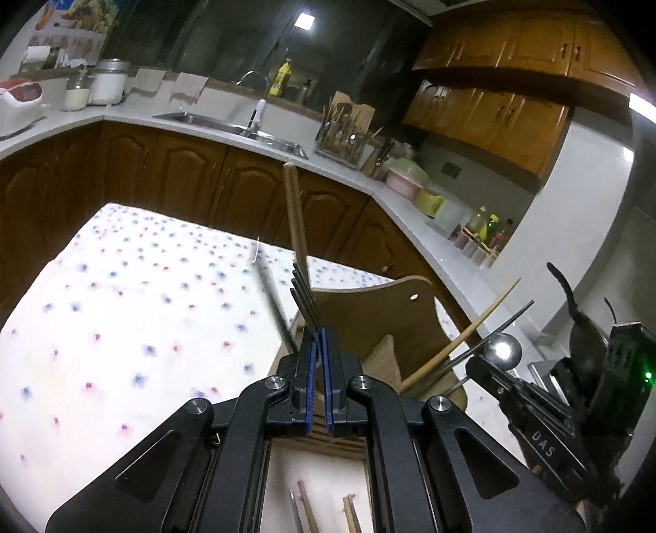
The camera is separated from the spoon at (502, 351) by 5.9 inches.
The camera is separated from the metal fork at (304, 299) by 4.7 inches.
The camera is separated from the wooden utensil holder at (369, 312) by 7.2 inches.
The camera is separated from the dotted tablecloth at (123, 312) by 9.0 inches.
